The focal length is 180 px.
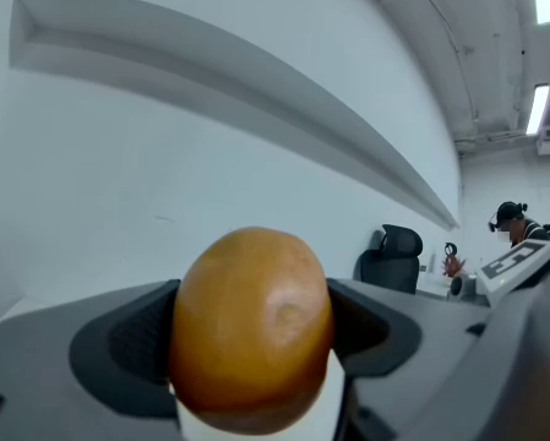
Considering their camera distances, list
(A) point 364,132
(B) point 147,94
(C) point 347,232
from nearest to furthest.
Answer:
(B) point 147,94, (A) point 364,132, (C) point 347,232

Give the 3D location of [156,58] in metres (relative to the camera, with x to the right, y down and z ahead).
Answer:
(-0.315, -0.428, 0.318)

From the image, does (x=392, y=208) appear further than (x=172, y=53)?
Yes

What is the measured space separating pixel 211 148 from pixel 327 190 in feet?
1.521

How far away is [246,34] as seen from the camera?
0.299 meters

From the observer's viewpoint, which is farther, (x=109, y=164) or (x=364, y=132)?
(x=364, y=132)

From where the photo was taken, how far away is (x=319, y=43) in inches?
16.98

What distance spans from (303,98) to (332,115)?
0.448 feet

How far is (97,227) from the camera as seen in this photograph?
31.8cm

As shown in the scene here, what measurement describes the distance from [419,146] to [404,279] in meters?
0.823

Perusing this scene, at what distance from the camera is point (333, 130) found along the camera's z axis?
2.253 ft

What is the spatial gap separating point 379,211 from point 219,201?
866 millimetres

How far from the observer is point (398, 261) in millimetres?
961

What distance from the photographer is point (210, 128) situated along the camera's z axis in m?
0.435

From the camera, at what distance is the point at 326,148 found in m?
0.687

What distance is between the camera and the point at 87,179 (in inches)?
11.48

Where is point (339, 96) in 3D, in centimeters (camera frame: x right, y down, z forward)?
(21.3, -38.1, 48.7)

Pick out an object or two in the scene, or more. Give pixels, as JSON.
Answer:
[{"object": "food", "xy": [252, 327]}]
